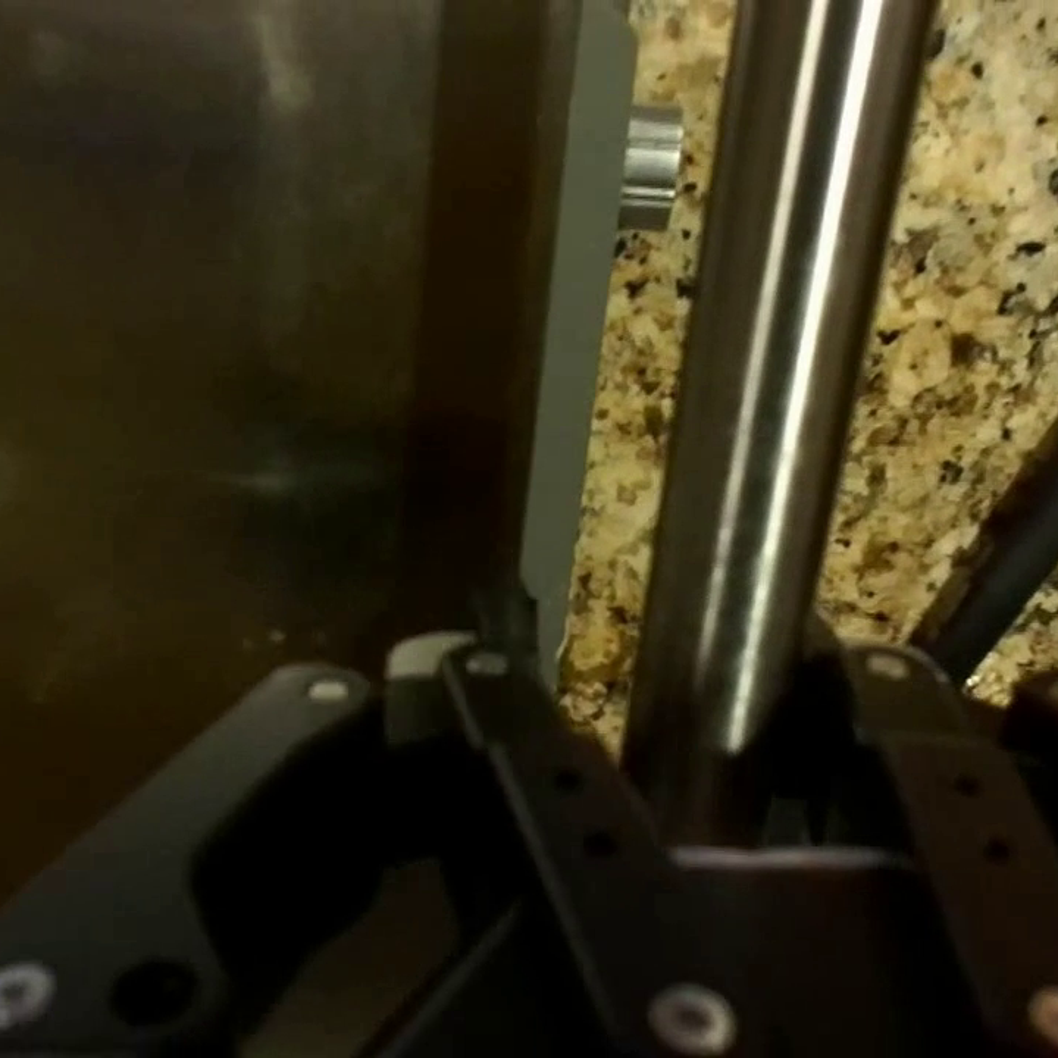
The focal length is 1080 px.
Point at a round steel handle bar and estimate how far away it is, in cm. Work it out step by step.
Position in the image: (779, 353)
Edges: (678, 398), (846, 428)
Size in pixels = sqrt((846 - 678)^2 + (428 - 398)^2) = 171 px
Real size: about 1.9 cm
Distance from the camera = focal length * real size / size in pixels = 1080 * 1.9 / 171 = 12.0 cm
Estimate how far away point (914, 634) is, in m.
0.380
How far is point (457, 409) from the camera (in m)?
0.177
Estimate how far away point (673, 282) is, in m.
0.321
